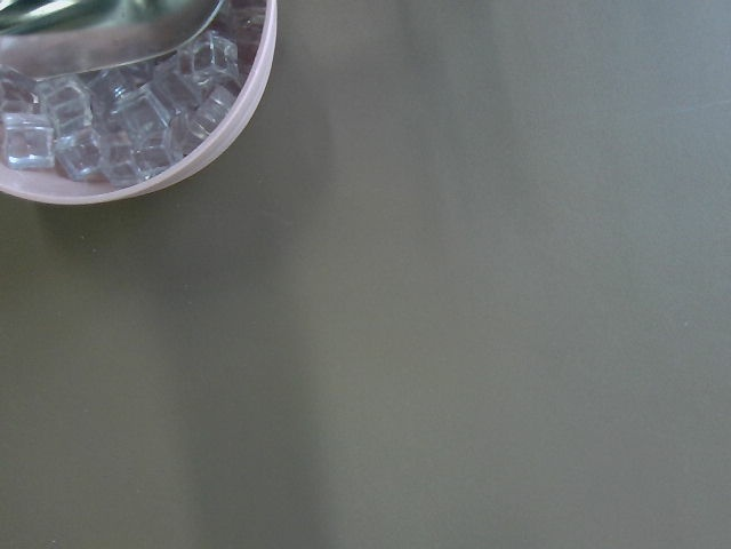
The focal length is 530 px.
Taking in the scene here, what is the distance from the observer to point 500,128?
1.107ft

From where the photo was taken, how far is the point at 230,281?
351mm

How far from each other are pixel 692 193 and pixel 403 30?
0.210m

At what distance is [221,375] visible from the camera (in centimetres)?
35.3

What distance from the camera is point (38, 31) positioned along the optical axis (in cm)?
26.7

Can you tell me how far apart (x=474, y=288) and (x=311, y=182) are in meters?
0.127

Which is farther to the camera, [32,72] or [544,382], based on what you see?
[544,382]

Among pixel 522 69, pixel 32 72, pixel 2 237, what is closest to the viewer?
pixel 32 72

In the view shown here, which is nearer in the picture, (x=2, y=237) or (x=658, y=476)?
(x=658, y=476)

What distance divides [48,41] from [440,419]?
0.310 metres

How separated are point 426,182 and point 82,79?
20.6 cm

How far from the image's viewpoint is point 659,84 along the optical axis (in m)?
0.331

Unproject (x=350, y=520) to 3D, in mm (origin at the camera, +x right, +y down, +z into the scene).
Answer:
(-11, 164, 350)

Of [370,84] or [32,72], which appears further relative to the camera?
[370,84]

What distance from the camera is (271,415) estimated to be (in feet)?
1.153

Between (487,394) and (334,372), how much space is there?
10.1cm

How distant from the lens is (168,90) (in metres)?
0.286

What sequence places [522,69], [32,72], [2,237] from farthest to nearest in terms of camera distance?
[2,237] > [522,69] > [32,72]

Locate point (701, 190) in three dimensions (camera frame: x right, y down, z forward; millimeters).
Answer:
(210, -52, 331)

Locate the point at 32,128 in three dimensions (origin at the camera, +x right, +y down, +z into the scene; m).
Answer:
(-0.184, -0.079, 0.289)

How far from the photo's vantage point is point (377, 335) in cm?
34.6

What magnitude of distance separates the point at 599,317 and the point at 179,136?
0.275 m

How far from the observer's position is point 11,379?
0.361 meters
